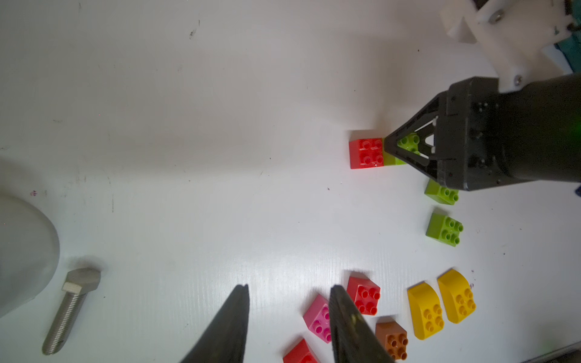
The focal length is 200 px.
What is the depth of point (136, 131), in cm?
19.2
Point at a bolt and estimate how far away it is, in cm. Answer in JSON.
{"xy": [83, 279], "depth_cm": 17.1}
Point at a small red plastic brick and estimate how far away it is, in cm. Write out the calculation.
Position in the image: (366, 149)
Edges: (365, 139), (367, 167)
Size in the image = √((367 - 365)² + (167 - 139)²) = 28 px
Physical size ≈ 3.1 cm
Distance from the camera = focal length · physical size / size in the image = 200 · 3.1 / 28 = 22.1 cm
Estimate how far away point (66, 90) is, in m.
0.178
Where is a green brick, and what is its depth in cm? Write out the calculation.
Position in the image: (444, 228)
Edges: (440, 241), (449, 217)
Size in the image = √((449 - 440)² + (241 - 217)²) = 26 px
Physical size ≈ 3.2 cm
Distance from the camera = focal length · physical size / size in the image = 200 · 3.2 / 26 = 24.6 cm
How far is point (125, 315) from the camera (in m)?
0.192
